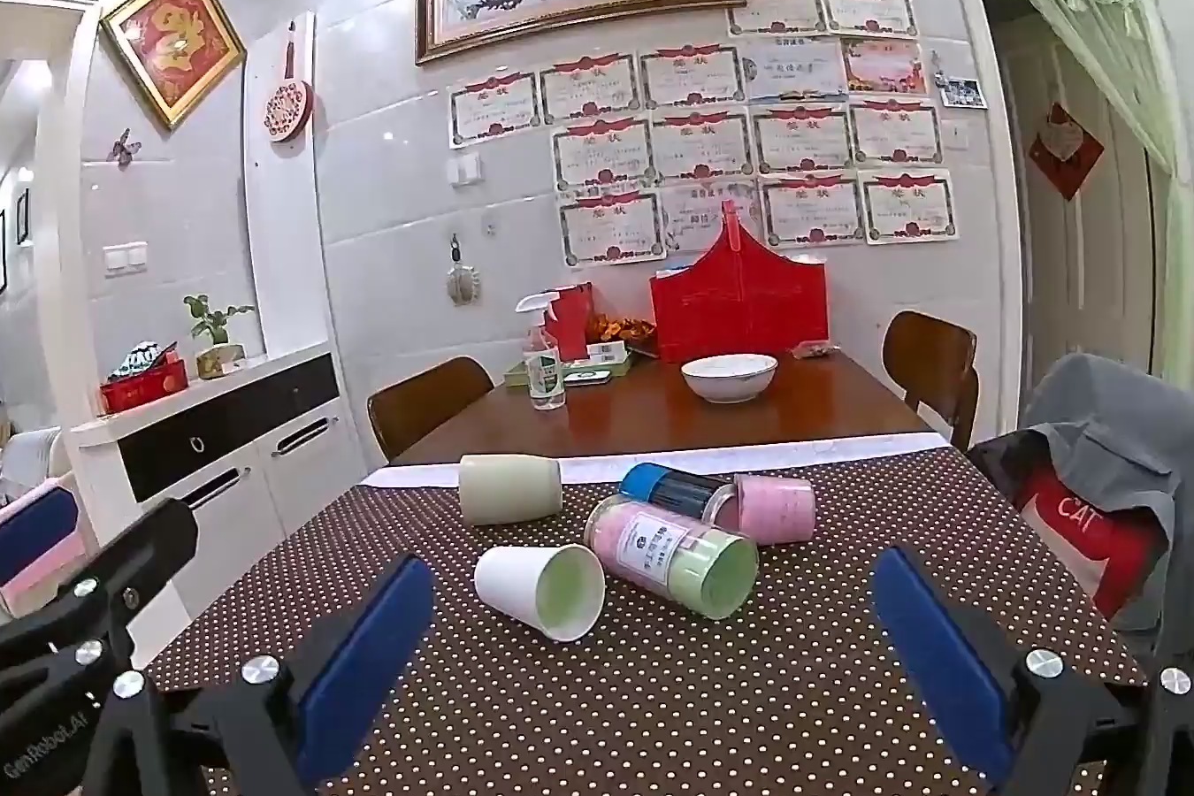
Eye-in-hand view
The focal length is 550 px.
A grasp on the pale green cup at pixel [509, 488] requires a jaw opening of about 0.075 m.
Comparing the pink cup at pixel [770, 505] and the white paper cup at pixel [538, 591], the more distant object is the pink cup.
The distance of the pale green cup at pixel [509, 488] from the blue-and-black cup at pixel [672, 490] is about 0.183 m.
